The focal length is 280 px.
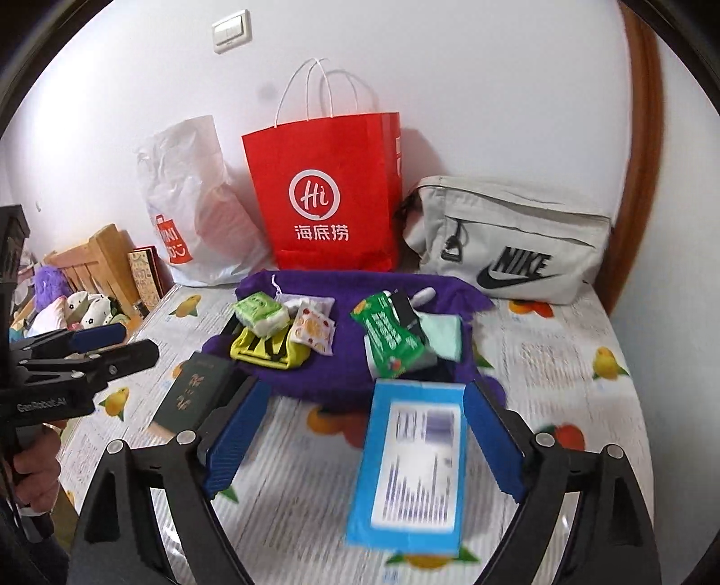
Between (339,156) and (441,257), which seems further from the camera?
(441,257)

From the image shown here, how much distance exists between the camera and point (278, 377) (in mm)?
299

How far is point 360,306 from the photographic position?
366 mm

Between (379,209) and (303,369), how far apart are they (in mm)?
251

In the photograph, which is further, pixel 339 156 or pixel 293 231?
pixel 293 231

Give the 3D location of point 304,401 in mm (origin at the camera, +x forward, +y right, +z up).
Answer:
(312, -73, -114)

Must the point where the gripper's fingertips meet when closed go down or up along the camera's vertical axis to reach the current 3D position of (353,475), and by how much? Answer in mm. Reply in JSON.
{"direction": "down", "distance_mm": 135}

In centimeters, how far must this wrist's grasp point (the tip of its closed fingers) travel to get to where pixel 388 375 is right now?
16.1

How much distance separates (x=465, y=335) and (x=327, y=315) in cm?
19.8

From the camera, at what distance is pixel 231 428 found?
80 mm

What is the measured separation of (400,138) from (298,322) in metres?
0.358

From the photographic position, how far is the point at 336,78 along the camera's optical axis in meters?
0.364

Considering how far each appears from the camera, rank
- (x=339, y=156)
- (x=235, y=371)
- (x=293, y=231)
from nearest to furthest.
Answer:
(x=235, y=371) → (x=339, y=156) → (x=293, y=231)

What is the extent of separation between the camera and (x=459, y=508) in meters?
0.164

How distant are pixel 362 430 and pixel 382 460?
0.269 ft

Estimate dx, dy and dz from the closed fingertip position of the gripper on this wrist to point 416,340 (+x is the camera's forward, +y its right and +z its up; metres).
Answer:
(0.162, 0.053, 0.000)

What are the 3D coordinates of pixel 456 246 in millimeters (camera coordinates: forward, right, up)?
(396, 136, 90)

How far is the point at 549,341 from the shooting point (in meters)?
0.345

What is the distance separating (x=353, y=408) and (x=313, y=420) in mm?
48

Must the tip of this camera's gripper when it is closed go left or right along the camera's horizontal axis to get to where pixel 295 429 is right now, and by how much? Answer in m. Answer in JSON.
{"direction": "left", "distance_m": 0.081}

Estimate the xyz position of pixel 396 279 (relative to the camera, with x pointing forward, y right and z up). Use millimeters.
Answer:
(427, 48, 42)

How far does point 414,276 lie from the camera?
42.4cm

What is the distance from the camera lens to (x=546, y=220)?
13.40 inches

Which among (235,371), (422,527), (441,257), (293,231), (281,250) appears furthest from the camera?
(281,250)

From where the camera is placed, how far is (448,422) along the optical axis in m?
0.220

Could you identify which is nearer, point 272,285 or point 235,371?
point 235,371

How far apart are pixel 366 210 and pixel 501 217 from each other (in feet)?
0.661
